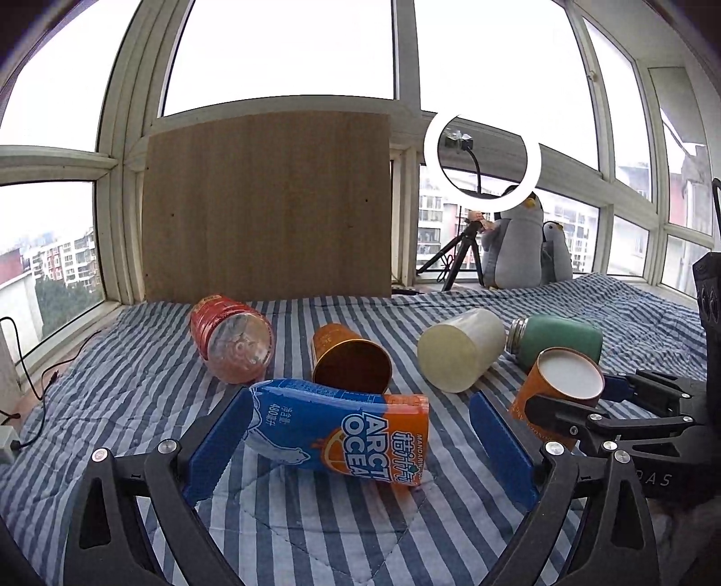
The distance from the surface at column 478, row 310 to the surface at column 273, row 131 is 20 in.
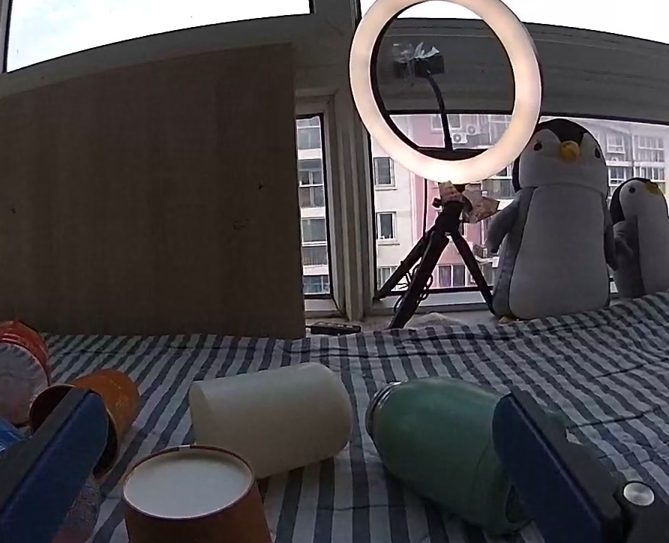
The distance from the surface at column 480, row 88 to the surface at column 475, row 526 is 22 in.
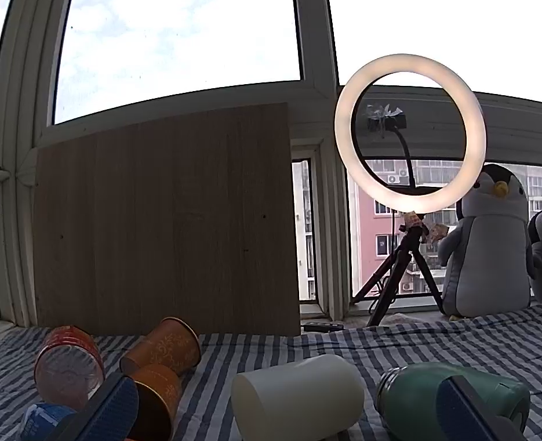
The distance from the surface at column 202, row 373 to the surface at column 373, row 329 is 11 in.
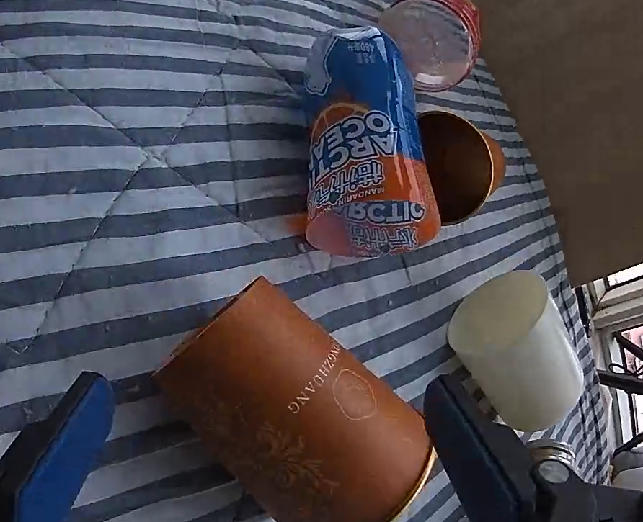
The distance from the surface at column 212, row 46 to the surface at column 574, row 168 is 19 in.
